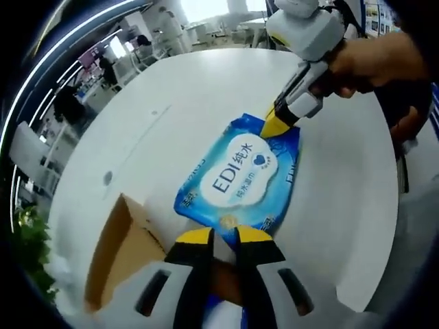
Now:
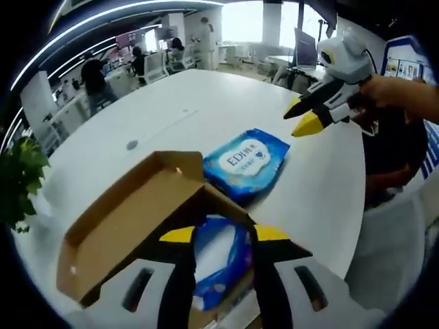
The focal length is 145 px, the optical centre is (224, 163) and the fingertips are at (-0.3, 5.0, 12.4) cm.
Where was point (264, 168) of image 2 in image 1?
[271, 181]
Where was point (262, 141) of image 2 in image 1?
[258, 134]
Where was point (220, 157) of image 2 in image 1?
[201, 183]
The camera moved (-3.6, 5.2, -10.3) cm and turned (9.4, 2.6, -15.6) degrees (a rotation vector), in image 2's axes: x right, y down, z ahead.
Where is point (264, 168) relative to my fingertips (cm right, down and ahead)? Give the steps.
Match in image 1: (271, 181)
Lens distortion: small
With the camera's turn undone = (271, 181) rotated by (-9.4, -2.6, 15.6) degrees = (256, 217)
Shift in y = 217 - 168 = 49 px
Pixels from centre = 217 - 163 = 54 px
Depth = (focal length · move down - pixels from centre · move ahead) / shift = (145 · 5.2 - 54 · (-10.3)) / 49 = (754 - (-556.2)) / 49 = 1310.2 / 49 = 26.7 cm
Right of the camera = (x - centre x) · depth / focal length = (264 - 224) · 26.7 / 145 = 7.4 cm
Down from the camera = (y - centre y) · depth / focal length = (168 - 163) · 26.7 / 145 = 0.9 cm
Offset = (right, down, depth) - fingertips = (7.4, 0.9, 26.7) - (-0.3, 5.0, 12.4) = (7.7, -4.1, 14.3) cm
Would the fingertips close on that exact spot? no
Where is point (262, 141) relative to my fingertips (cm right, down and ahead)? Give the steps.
Match in image 1: (258, 134)
Lens distortion: small
With the camera's turn undone = (258, 134) rotated by (-9.4, -2.6, 15.6) degrees = (254, 167)
Shift in y = 167 - 141 = 26 px
Pixels from centre = 167 - 163 = 4 px
Depth = (focal length · move down - pixels from centre · move ahead) / shift = (145 · 5.2 - 4 · (-10.3)) / 26 = (754 - (-41.2)) / 26 = 795.2 / 26 = 30.6 cm
Right of the camera ≈ 8.2 cm
Down from the camera ≈ -4.8 cm
Offset = (right, down, depth) - fingertips = (8.2, -4.8, 30.6) - (-0.3, 5.0, 12.4) = (8.5, -9.8, 18.2) cm
Would the fingertips close on that exact spot? no
